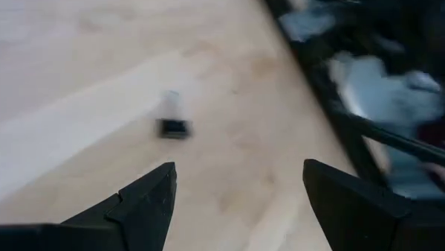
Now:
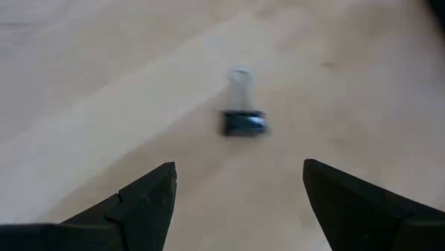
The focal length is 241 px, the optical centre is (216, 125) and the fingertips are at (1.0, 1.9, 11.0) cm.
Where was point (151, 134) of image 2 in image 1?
[103, 134]
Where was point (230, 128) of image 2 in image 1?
[166, 130]
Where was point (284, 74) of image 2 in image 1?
[203, 96]
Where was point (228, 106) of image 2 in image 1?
[162, 116]
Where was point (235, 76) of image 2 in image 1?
[167, 95]
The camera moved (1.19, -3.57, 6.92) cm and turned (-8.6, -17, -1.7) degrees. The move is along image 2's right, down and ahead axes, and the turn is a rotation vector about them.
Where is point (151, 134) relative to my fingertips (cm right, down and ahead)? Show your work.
Match in image 1: (103, 134)
Lens distortion: small
Without the rotation = (103, 134) rotated by (8.6, 17, 1.7) degrees = (182, 96)
Parallax in y = 96 - 134 = -38 px
Pixels from centre = 96 - 125 = -29 px
Depth = (focal length * move down - pixels from centre * move ahead) / parallax = (241 * (-3.57) - (-29) * 6.92) / (-38) = (-860.37 - (-200.68)) / (-38) = -659.69 / (-38) = 17.4 cm
Right of the camera = (x - centre x) * depth / focal length = (151 - 216) * 17.4 / 241 = -4.7 cm
Down from the camera = (y - centre y) * depth / focal length = (134 - 125) * 17.4 / 241 = 0.6 cm
Offset = (right, down, depth) - fingertips = (-4.7, 0.6, 17.4) - (1.0, 1.9, 11.0) = (-5.7, -1.3, 6.4) cm
Between the fingers? no
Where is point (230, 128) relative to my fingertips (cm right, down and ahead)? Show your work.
Match in image 1: (166, 130)
Lens distortion: small
Without the rotation = (166, 130) rotated by (8.6, 17, 1.7) degrees = (239, 93)
Parallax in y = 93 - 128 = -35 px
Pixels from centre = 93 - 125 = -32 px
Depth = (focal length * move down - pixels from centre * move ahead) / parallax = (241 * (-3.57) - (-32) * 6.92) / (-35) = (-860.37 - (-221.44)) / (-35) = -638.93 / (-35) = 18.3 cm
Right of the camera = (x - centre x) * depth / focal length = (230 - 216) * 18.3 / 241 = 1.1 cm
Down from the camera = (y - centre y) * depth / focal length = (128 - 125) * 18.3 / 241 = 0.2 cm
Offset = (right, down, depth) - fingertips = (1.1, 0.2, 18.3) - (1.0, 1.9, 11.0) = (0.1, -1.7, 7.3) cm
Between the fingers? no
